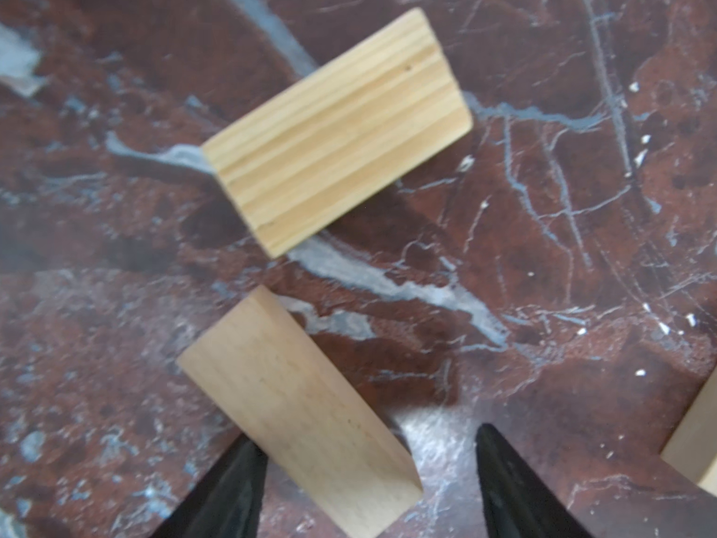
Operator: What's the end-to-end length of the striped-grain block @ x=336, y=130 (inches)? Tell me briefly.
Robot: 2.4 in end to end.
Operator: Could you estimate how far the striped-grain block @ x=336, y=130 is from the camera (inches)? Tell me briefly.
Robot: It's roughly 3.0 in from the lens.
